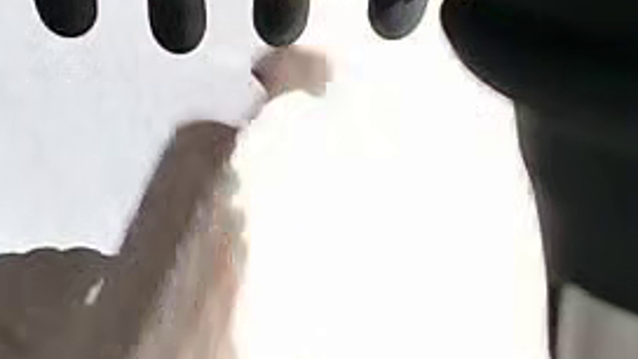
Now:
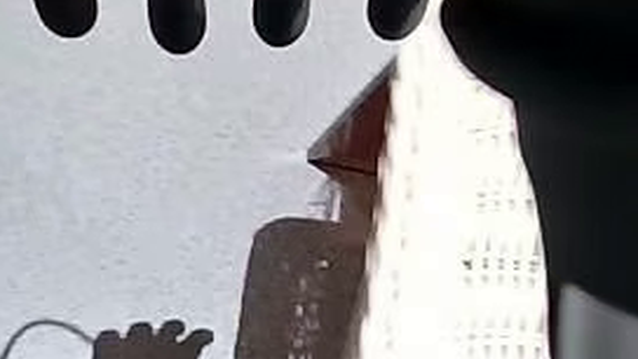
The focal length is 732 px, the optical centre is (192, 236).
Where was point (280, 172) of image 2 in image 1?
[218, 79]
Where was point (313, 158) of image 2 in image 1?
[257, 70]
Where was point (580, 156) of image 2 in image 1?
on the gripper
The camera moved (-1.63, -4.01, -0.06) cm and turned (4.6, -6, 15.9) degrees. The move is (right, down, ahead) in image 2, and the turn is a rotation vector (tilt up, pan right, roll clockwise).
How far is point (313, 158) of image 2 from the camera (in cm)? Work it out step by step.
In image 1: (257, 70)
Lens distortion: small
Without the rotation = (257, 70) rotated by (-4.6, 6, -15.9) degrees = (293, 107)
Parallax in y = 107 − 158 = -51 px
Pixels from centre = 107 − 236 = -129 px
Depth = (focal length × move down − pixels from centre × move ahead) / parallax = (732 × (-4.01) − (-129) × (-0.06)) / (-51) = (-2935.32 − 7.74) / (-51) = -2943.06 / (-51) = 57.7 cm
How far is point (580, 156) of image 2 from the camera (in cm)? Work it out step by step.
In image 1: it moves with the camera, so can't triangulate
Depth by eye ≈ 6.1 cm
